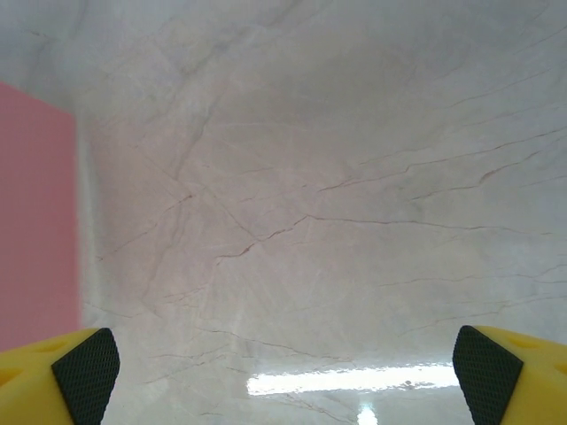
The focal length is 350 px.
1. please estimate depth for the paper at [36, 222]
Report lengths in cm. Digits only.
24.1
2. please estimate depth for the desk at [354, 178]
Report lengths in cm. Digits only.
19.4
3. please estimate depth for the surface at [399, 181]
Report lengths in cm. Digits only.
18.5
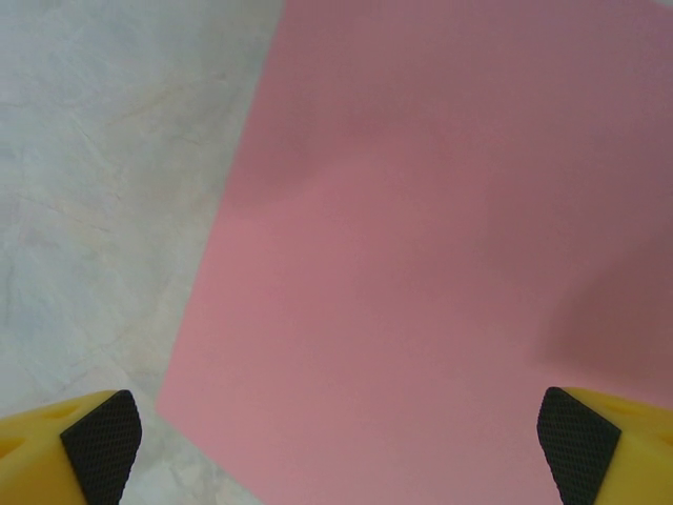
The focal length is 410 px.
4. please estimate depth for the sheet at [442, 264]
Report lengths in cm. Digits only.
10.9
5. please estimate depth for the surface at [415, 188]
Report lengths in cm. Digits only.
10.7
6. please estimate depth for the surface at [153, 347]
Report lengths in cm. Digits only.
16.8
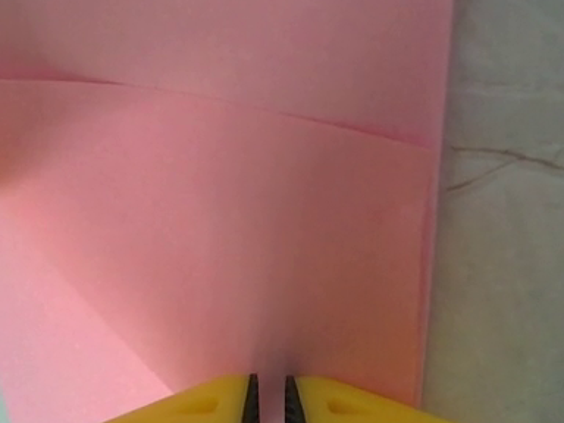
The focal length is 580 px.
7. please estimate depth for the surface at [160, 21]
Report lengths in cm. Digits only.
7.4
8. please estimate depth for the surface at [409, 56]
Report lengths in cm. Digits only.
6.3
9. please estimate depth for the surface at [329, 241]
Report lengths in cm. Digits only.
7.7
